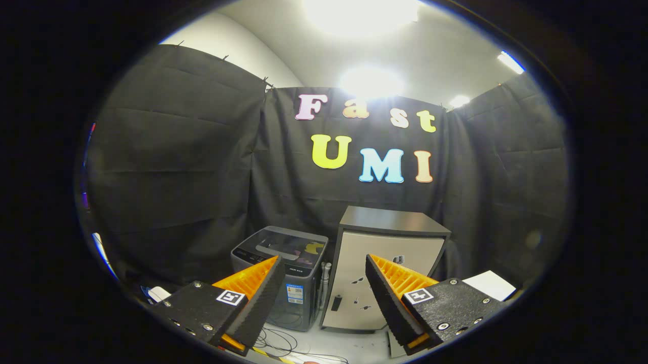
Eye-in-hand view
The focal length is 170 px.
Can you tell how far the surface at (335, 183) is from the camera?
It's roughly 113.0 centimeters from the lens.

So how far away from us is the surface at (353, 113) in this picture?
Somewhere near 118.5 centimeters.

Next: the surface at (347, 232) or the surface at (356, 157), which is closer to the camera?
The nearer one is the surface at (347, 232).

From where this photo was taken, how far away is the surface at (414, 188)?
That's 108.6 centimeters.

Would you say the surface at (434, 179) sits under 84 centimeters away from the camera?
Nope

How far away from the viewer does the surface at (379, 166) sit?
The surface at (379, 166) sits about 112.2 centimeters away.

